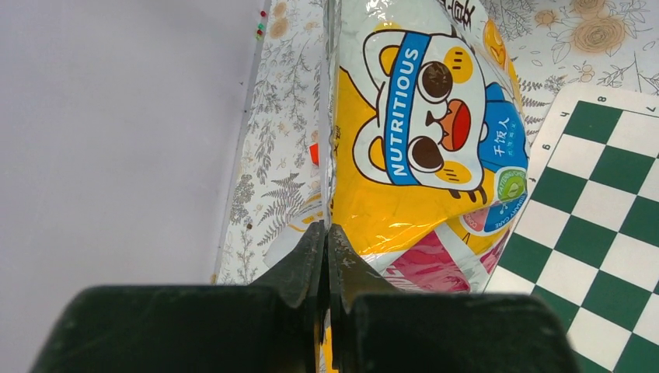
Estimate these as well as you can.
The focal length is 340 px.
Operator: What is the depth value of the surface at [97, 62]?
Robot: I'd say 38.2 cm.
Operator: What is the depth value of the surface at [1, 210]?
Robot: I'd say 31.1 cm.
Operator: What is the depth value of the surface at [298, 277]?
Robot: I'd say 8.6 cm.
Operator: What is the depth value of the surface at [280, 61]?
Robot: I'd say 55.6 cm.
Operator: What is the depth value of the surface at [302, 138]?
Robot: I'd say 49.3 cm.
